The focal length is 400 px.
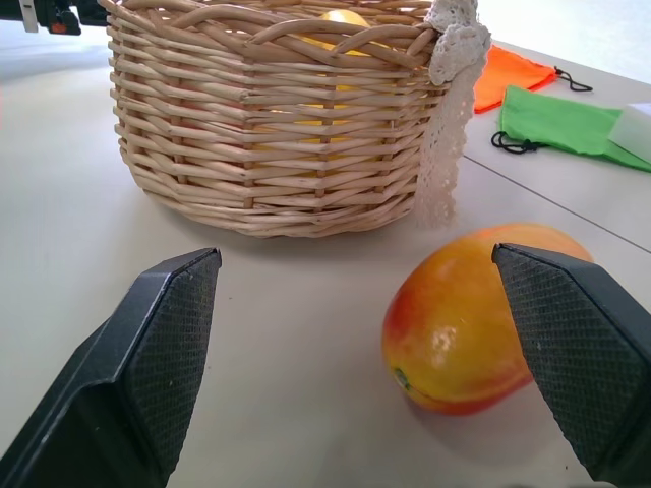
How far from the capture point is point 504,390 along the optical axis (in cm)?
13.0

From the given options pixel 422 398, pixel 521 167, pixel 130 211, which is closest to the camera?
pixel 422 398

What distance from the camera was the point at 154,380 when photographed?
0.064m

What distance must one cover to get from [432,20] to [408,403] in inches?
6.19

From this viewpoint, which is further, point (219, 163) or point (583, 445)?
point (219, 163)

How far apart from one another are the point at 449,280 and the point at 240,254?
11.4cm

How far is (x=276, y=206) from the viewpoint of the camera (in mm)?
190

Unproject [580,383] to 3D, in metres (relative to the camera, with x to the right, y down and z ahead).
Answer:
(0.045, 0.024, 0.069)

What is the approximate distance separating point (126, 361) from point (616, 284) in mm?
83

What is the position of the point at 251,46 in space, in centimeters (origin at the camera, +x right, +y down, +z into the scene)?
(-2.6, -7.4, 14.9)

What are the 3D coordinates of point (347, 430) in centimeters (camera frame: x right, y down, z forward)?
(1.0, 6.8, 14.5)

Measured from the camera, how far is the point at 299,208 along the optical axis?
0.191 m

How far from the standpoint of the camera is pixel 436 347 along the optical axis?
5.20 inches

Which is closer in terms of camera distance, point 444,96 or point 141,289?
point 141,289

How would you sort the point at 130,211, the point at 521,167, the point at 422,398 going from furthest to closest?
the point at 521,167
the point at 130,211
the point at 422,398

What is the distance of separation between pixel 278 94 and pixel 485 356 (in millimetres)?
124

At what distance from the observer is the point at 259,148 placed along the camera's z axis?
17.4 cm

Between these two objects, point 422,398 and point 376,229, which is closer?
point 422,398

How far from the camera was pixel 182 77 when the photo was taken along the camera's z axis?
0.166m

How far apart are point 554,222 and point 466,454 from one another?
7.58 inches

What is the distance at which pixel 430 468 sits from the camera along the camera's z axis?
13.7 cm

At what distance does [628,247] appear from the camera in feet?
0.841

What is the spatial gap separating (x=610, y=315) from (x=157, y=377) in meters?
0.074
